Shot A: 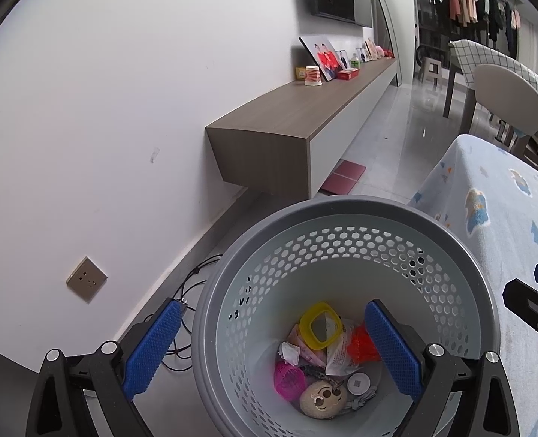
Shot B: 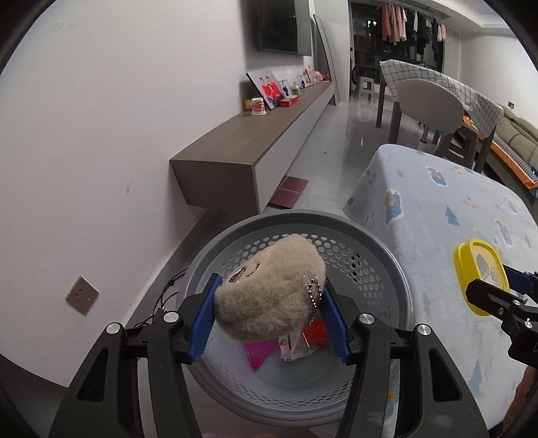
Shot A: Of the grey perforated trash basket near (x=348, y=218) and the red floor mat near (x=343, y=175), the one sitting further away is the red floor mat.
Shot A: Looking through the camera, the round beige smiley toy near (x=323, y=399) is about 25.1 cm away.
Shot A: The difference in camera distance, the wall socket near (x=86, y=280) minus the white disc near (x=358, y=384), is 12.5 cm.
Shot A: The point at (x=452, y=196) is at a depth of 33.1 cm.
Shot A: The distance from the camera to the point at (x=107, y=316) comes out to 47.7 cm.
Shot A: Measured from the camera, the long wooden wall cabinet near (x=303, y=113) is 60.1 cm away.
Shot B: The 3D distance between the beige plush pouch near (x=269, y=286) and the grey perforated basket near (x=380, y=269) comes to 20.6 cm.
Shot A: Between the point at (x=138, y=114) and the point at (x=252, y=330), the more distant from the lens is the point at (x=138, y=114).
